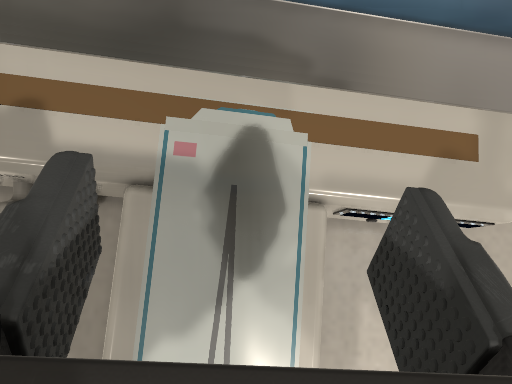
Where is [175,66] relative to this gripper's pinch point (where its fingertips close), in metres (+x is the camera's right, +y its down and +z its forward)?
(-0.025, -0.051, 0.013)

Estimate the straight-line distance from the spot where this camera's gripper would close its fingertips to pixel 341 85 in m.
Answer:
0.06

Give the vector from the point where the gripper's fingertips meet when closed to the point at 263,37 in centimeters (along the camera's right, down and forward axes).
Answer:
(0.5, -5.8, 0.6)

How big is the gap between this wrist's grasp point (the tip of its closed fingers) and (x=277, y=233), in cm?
7.5

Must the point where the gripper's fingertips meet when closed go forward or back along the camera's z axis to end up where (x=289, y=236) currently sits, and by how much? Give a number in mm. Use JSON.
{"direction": "forward", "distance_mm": 74}

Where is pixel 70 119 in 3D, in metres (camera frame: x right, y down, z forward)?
(-0.087, -0.034, 0.201)

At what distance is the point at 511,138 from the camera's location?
0.23 m

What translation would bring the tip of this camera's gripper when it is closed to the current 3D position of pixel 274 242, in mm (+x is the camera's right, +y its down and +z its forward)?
(11, 15, 72)

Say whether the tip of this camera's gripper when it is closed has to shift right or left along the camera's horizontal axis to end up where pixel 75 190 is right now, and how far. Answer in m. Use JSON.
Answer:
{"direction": "left", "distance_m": 0.040}

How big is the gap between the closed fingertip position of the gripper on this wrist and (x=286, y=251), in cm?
7.7

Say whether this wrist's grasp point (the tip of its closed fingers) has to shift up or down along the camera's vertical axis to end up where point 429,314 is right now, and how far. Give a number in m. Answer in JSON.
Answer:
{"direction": "down", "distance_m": 0.022}

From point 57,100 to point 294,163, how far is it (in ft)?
0.38

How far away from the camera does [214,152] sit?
0.21 meters

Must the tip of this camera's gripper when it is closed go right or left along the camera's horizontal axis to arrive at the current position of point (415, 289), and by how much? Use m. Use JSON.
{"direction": "right", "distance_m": 0.045}

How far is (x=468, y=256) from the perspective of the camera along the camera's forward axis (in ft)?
0.34

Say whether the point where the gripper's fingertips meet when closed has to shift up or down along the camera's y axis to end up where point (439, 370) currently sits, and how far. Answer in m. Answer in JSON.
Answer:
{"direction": "down", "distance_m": 0.034}

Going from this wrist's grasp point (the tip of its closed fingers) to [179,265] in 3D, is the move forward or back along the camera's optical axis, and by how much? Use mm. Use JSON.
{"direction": "forward", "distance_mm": 63}

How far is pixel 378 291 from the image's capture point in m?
0.14

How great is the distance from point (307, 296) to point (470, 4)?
141 mm

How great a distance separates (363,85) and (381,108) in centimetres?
8.0
